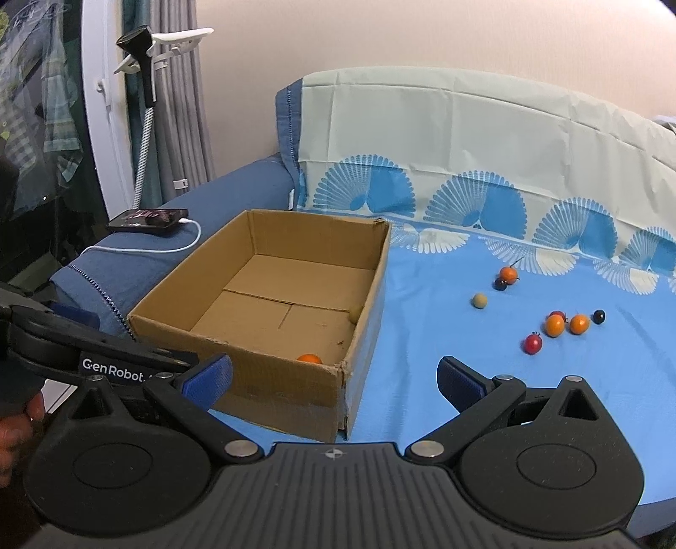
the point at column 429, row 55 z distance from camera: 0.706 meters
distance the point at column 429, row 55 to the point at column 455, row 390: 0.944 meters
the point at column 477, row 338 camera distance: 0.472 meters
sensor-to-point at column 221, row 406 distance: 0.367 meters
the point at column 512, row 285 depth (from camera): 0.581 meters
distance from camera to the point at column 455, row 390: 0.109 meters
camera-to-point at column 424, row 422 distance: 0.353 meters
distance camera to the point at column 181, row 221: 0.478 meters
